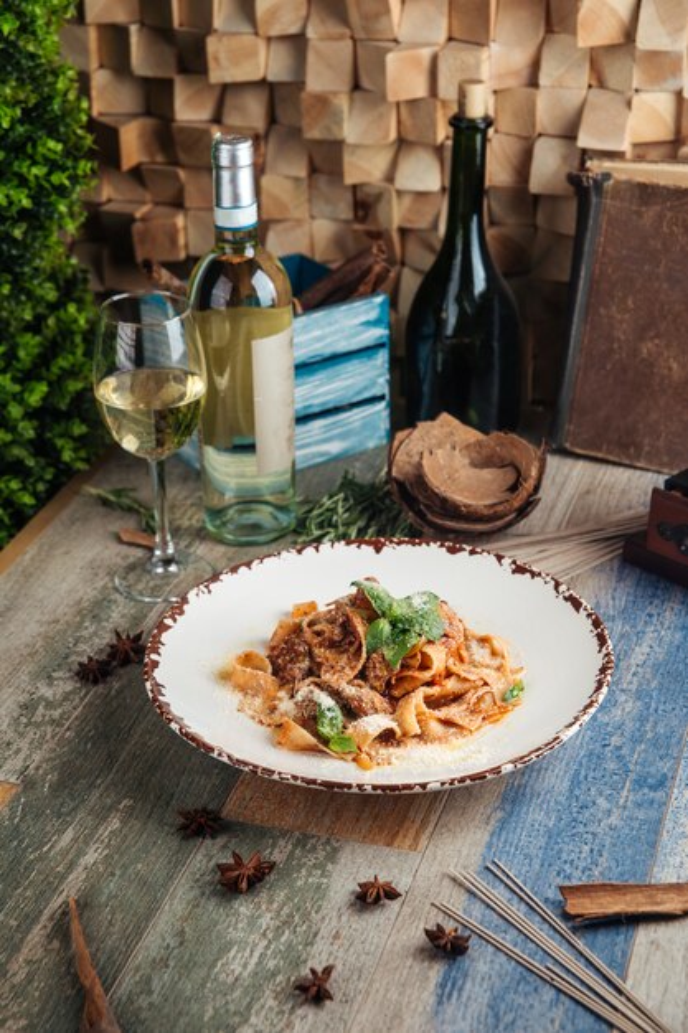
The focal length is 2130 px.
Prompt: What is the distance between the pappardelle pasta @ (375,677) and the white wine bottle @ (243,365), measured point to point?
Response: 1.0 ft.

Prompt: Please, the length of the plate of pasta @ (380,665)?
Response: 1.0 ft.

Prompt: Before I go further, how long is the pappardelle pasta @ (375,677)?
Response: 0.6 ft.

